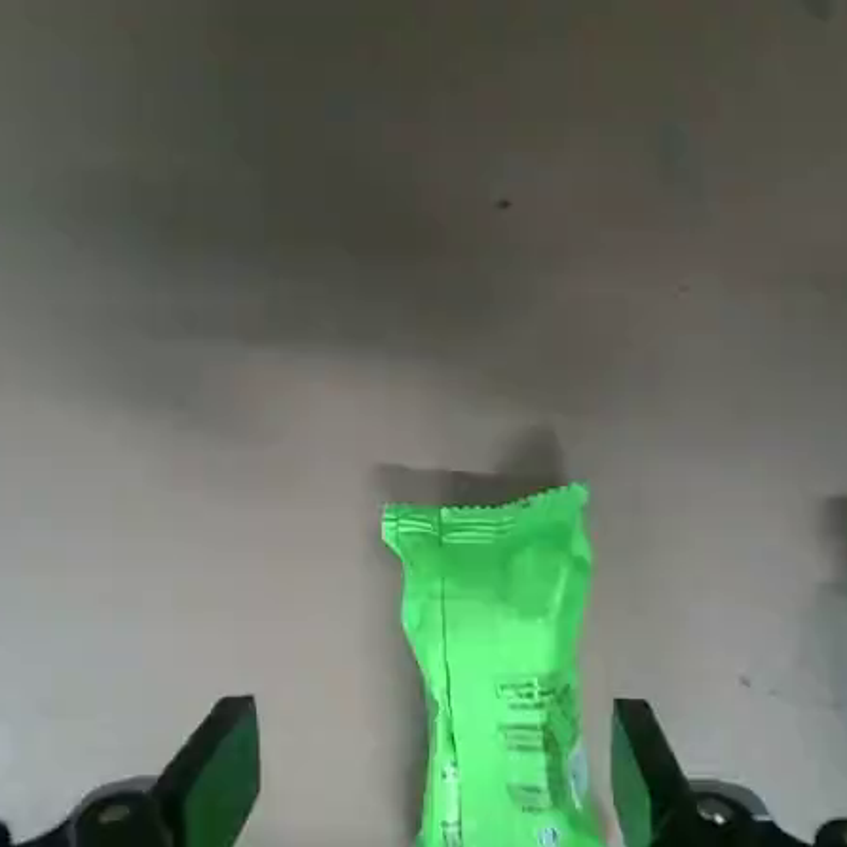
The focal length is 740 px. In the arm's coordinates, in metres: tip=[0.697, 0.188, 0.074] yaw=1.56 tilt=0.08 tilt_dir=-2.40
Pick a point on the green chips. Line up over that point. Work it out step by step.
Green chips: at (498, 701)
Where the gripper would land: (451, 674)
Offset right in the picture ≈ 0.012 m
Offset up in the picture ≈ -0.007 m
Picture right, in the arm's axes = (cos(yaw), sin(yaw)) = (cos(1.56), sin(1.56)) = (0.011, 1.000)
Picture up, in the arm's axes = (-sin(yaw), cos(yaw)) = (-1.000, 0.011)
Move = offset right × picture right + offset up × picture up = 0.012 × (0.011, 1.000) + (-0.007) × (-1.000, 0.011) = (0.007, 0.012) m
New position = tip + move = (0.697, 0.188) + (0.007, 0.012) = (0.704, 0.200) m
Length of the move = √(0.007² + 0.012²) = 0.014 m
Lined up already (within 0.02 m)? 0.014 < 0.02, so yes
